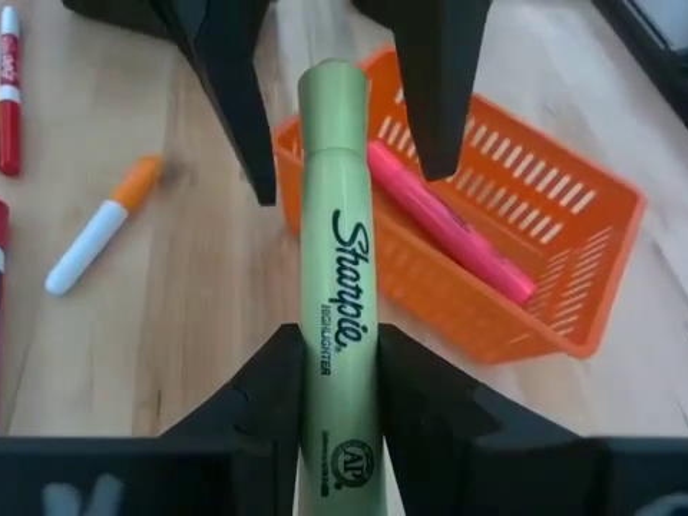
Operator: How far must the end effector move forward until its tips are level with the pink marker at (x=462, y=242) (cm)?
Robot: 13cm
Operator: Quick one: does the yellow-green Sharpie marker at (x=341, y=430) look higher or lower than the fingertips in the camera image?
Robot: lower
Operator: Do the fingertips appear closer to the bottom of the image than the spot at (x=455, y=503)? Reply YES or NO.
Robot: NO
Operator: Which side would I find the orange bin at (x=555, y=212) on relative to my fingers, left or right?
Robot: right
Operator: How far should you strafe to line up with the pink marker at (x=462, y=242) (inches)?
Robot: right: 3in
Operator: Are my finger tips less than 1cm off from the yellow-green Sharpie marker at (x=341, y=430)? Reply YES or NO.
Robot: NO
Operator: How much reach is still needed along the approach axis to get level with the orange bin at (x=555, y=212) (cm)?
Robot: 15cm
